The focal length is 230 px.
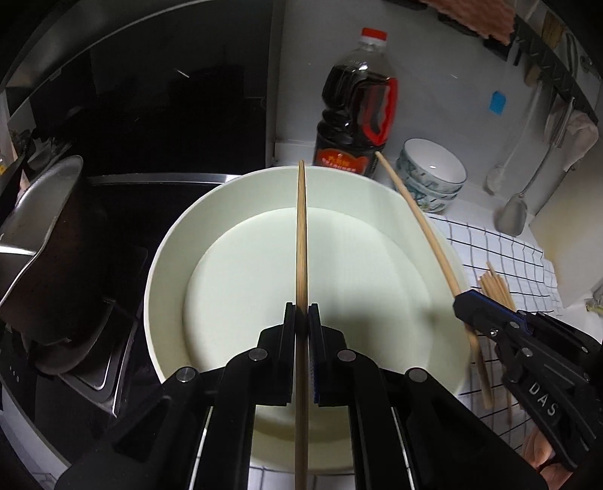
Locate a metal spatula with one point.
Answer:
(512, 215)

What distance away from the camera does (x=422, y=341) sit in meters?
0.203

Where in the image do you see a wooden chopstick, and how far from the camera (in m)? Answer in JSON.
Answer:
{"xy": [301, 234], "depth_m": 0.166}

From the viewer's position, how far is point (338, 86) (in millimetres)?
221

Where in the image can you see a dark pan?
(41, 248)

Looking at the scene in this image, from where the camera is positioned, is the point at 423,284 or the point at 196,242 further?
the point at 423,284

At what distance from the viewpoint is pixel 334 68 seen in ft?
0.704

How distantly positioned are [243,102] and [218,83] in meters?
0.046

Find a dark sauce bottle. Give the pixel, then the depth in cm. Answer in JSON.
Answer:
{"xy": [354, 112], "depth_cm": 24.2}

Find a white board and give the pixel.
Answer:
[568, 241]

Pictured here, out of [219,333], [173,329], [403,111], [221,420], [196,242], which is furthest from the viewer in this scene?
[403,111]

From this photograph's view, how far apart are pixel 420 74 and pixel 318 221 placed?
0.297 m

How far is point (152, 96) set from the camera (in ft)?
0.755

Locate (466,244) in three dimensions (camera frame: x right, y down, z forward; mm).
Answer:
(274, -14, 315)

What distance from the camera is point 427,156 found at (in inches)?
12.70

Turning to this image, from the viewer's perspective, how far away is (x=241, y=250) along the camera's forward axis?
246mm

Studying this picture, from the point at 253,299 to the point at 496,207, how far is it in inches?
22.44

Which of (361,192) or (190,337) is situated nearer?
(190,337)

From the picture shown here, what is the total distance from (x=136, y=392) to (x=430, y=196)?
450mm

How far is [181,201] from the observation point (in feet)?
1.052

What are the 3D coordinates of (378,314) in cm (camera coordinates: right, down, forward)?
(7.7, 6.2, 21.8)

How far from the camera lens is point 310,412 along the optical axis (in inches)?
6.22

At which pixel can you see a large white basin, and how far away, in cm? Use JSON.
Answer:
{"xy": [169, 271], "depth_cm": 18.2}
